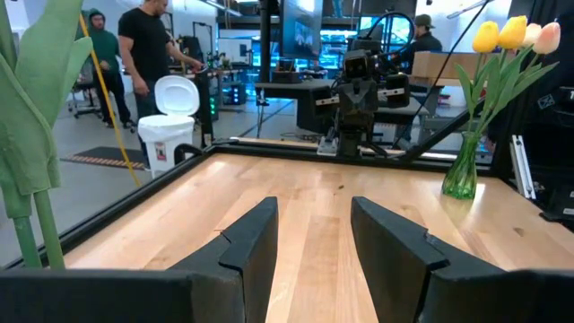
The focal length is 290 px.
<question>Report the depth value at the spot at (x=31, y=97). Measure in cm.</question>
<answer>~11.4 cm</answer>
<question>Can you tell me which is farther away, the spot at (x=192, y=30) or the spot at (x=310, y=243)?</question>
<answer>the spot at (x=192, y=30)</answer>
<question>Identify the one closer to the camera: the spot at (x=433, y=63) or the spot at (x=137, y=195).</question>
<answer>the spot at (x=137, y=195)</answer>
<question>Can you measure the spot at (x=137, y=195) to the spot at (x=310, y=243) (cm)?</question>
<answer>~31.7 cm</answer>
